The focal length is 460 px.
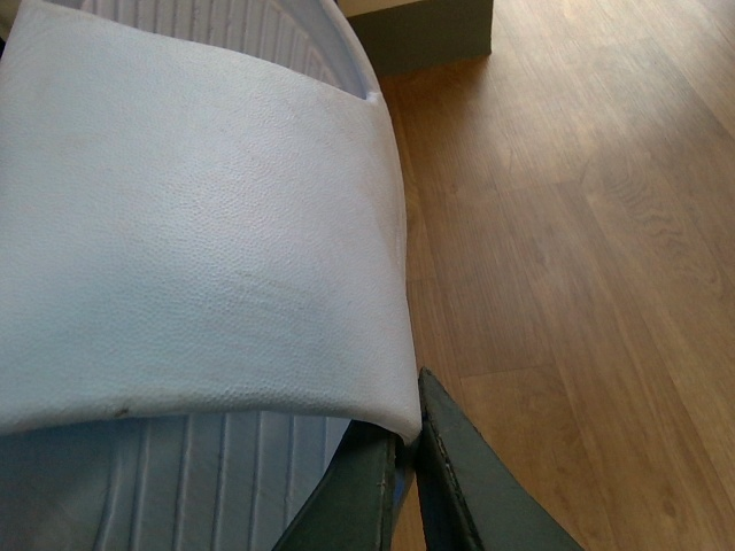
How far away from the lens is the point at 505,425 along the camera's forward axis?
19.30 inches

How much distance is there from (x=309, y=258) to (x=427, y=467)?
4.1 centimetres

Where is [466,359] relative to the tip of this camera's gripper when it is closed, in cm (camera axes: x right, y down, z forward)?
(10.7, 6.9, 43.2)

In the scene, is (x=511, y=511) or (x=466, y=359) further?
(x=466, y=359)

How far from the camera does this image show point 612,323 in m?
0.53

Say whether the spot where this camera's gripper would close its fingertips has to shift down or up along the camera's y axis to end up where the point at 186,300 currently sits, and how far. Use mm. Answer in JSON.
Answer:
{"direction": "up", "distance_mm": 20}

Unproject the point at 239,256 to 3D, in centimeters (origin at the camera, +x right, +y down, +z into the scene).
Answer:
(-1.9, -0.4, 6.7)

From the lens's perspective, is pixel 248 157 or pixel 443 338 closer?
pixel 248 157

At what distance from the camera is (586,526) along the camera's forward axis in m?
0.43

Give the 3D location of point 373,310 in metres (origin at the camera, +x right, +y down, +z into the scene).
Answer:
(0.001, 0.005, 0.080)

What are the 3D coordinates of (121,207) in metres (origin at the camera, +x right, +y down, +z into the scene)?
(-0.036, -0.011, 0.067)

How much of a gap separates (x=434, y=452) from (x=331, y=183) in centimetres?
5.0

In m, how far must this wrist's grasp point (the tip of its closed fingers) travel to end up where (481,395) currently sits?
0.44

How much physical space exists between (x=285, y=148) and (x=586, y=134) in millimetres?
707

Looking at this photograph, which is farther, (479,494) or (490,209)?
(490,209)

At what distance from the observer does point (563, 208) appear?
61.8cm

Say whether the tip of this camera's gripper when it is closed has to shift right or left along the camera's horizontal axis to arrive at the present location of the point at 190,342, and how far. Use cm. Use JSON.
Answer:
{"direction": "left", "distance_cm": 3.2}

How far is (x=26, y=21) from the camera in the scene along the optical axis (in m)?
0.09

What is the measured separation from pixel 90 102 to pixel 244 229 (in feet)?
0.12

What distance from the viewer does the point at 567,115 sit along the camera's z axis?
0.69m

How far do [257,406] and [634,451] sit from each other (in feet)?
1.69

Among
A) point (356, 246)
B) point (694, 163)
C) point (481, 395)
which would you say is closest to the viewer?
point (356, 246)

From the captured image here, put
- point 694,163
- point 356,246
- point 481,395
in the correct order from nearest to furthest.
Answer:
point 356,246
point 481,395
point 694,163

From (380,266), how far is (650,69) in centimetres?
83.9

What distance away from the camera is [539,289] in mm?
567

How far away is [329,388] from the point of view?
6.9 cm

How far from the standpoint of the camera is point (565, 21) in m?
0.81
